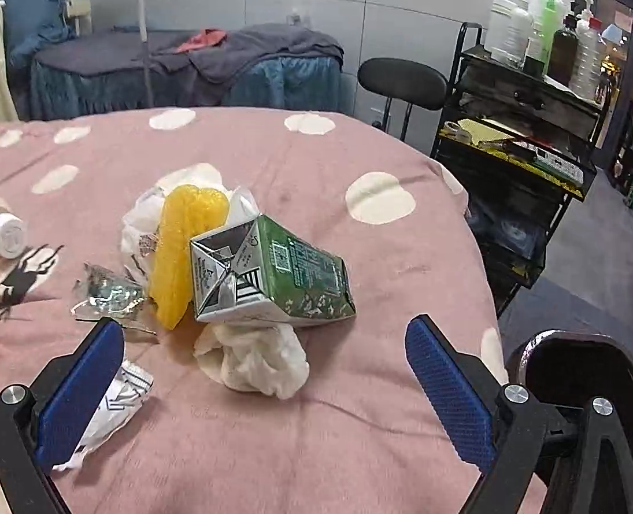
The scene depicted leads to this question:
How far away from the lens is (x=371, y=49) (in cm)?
114.3

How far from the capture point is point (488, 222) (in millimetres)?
760

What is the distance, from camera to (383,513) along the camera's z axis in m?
0.131

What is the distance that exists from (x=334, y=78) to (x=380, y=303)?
1.012 m

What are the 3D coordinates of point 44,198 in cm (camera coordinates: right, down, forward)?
(-30.9, -6.2, 31.8)

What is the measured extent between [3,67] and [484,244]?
178.0cm

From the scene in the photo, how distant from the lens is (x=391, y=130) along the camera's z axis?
115.1cm

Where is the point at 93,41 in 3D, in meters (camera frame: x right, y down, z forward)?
(-1.179, -1.159, 1.380)

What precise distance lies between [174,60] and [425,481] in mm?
937

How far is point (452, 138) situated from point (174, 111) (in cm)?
48.8

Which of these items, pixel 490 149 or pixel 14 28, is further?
pixel 14 28

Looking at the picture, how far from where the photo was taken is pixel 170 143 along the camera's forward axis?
1.318ft

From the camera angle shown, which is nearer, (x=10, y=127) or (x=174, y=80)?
(x=10, y=127)

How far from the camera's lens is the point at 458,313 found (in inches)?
9.39

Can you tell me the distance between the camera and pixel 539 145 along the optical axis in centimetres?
58.3

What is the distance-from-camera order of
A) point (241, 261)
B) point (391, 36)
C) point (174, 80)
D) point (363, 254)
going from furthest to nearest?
point (391, 36), point (174, 80), point (363, 254), point (241, 261)

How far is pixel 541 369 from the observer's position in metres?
0.320
